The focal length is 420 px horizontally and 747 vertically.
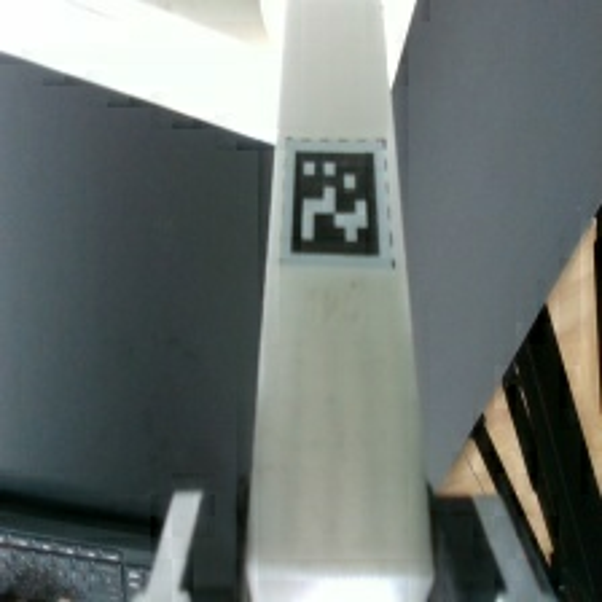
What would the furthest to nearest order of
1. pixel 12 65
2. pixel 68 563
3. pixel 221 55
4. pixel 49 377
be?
pixel 68 563 → pixel 49 377 → pixel 12 65 → pixel 221 55

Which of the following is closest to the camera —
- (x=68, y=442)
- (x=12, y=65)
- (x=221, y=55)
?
(x=221, y=55)

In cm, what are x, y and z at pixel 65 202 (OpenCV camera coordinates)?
(-14.7, -3.2, 26.1)

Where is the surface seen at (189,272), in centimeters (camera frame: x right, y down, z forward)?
(-7.9, -0.9, 29.1)

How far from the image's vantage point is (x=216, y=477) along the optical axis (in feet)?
1.367

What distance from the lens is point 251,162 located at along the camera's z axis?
251 millimetres

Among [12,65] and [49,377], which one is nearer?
[12,65]

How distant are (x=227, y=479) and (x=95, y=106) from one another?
0.820ft

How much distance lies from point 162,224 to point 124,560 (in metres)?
0.277

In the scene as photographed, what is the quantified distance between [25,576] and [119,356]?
249 millimetres

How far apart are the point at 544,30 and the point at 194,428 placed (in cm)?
30.7

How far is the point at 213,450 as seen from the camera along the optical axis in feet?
1.293

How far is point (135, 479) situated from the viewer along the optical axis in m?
0.414

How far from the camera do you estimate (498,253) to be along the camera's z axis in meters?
0.291

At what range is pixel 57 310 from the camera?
304mm

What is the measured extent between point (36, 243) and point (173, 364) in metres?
0.105

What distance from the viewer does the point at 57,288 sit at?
0.295 metres

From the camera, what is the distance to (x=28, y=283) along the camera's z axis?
0.291 meters

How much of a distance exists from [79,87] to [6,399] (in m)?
0.207

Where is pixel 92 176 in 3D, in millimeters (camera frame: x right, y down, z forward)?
(-126, -40, 253)

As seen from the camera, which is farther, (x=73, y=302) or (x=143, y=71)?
(x=73, y=302)

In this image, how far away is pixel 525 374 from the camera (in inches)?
24.29

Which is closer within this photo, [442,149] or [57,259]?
[442,149]
